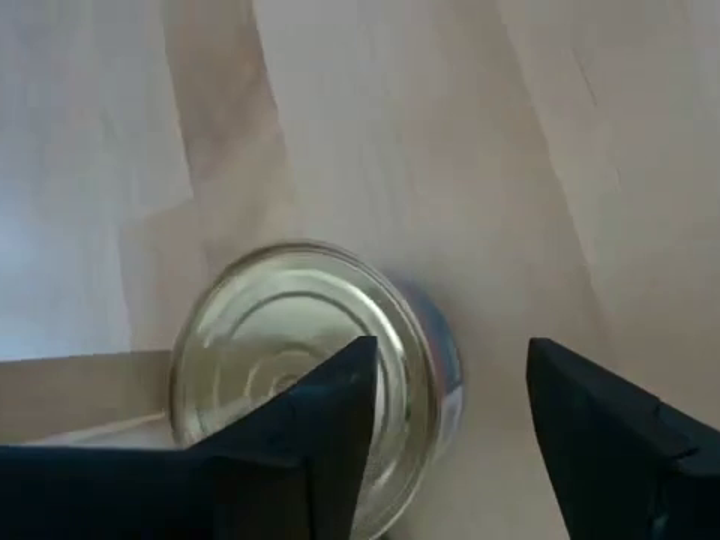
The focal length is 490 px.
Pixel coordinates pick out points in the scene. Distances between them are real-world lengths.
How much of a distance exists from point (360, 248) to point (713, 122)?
11.5cm

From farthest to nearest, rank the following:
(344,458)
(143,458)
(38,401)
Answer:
(38,401) → (344,458) → (143,458)

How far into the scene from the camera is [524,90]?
153mm

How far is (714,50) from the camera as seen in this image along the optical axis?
130mm

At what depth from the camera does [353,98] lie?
18.0 centimetres

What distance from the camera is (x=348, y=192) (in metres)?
0.178

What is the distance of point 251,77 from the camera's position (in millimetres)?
202

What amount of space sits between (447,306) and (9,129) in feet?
0.811

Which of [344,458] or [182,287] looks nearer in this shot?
[344,458]

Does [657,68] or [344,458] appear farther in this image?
[657,68]

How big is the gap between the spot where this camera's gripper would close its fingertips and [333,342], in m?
0.037

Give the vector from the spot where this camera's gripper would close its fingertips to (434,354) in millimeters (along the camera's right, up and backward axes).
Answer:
(-1, -3, -23)

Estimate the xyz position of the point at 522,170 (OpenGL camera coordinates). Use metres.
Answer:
(0.052, 0.032, -0.151)

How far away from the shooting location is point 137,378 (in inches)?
5.62

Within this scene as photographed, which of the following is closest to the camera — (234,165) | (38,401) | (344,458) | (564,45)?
(344,458)

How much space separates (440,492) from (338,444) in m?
0.100

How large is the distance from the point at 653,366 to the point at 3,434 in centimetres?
16.3

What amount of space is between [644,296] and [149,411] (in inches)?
5.73

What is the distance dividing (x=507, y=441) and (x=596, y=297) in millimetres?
52

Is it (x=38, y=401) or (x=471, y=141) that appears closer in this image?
(x=38, y=401)

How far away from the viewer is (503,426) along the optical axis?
147mm

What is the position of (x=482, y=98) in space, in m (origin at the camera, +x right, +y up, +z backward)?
(0.041, 0.057, -0.159)

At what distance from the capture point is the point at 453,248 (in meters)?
0.159

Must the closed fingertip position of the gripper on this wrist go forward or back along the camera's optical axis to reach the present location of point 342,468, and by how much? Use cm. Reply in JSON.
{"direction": "back", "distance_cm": 3.4}

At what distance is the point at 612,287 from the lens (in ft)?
0.448

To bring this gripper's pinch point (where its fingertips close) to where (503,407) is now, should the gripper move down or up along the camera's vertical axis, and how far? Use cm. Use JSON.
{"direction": "down", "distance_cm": 2.3}

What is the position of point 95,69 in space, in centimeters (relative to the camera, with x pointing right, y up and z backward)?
(-12.4, 9.5, -24.2)
